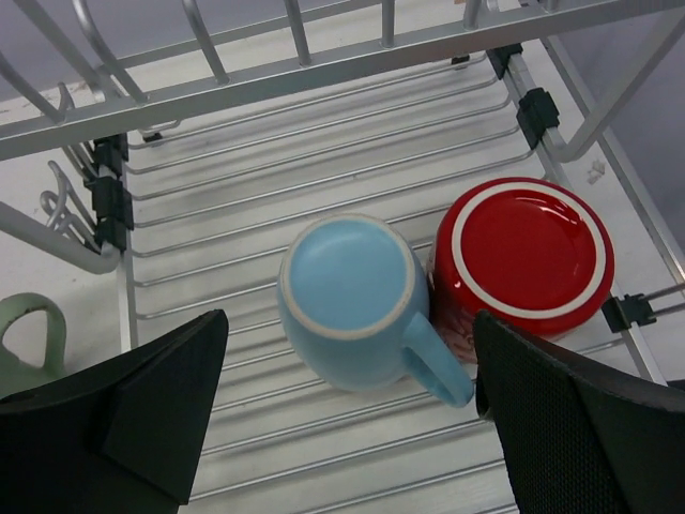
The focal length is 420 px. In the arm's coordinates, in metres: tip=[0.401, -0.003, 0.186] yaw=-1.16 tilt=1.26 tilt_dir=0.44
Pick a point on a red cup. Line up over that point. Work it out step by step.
Red cup: at (521, 251)
Spot straight below the gripper: (352, 328)
Offset right in the image ≈ 0.077 m
Offset up in the image ≈ 0.039 m
Image right, in the arm's axes = (cos(yaw), sin(yaw)) = (cos(-1.16), sin(-1.16)) = (0.399, -0.917)
Image up, in the arm's axes = (-sin(yaw), cos(yaw)) = (0.917, 0.399)
Move = offset right × image right + offset up × image up = 0.077 × (0.399, -0.917) + 0.039 × (0.917, 0.399) = (0.066, -0.055) m
Target = tip + move = (0.401, -0.003) + (0.066, -0.055) = (0.467, -0.058) m
Length of the move = √(0.066² + (-0.055)²) = 0.086 m
Lined up before moving (within 0.02 m)? 0.086 ≥ 0.02, so no
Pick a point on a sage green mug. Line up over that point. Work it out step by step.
Sage green mug: at (19, 375)
Spot straight below the gripper: (352, 328)
Offset right in the image ≈ -0.214 m
Offset up in the image ≈ -0.007 m
Image right, in the arm's axes = (cos(yaw), sin(yaw)) = (cos(-1.16), sin(-1.16)) = (0.399, -0.917)
Image up, in the arm's axes = (-sin(yaw), cos(yaw)) = (0.917, 0.399)
Move = offset right × image right + offset up × image up = -0.214 × (0.399, -0.917) + (-0.007) × (0.917, 0.399) = (-0.092, 0.193) m
Target = tip + move = (0.401, -0.003) + (-0.092, 0.193) = (0.309, 0.190) m
Length of the move = √((-0.092)² + 0.193²) = 0.214 m
Lined up before moving (within 0.02 m)? 0.214 ≥ 0.02, so no
